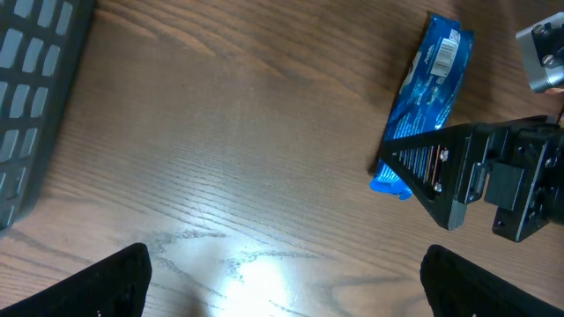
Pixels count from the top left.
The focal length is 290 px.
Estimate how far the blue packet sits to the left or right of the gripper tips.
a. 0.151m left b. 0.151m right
b
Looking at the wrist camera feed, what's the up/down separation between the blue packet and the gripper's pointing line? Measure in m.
0.013m up
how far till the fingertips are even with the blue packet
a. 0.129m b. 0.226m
b
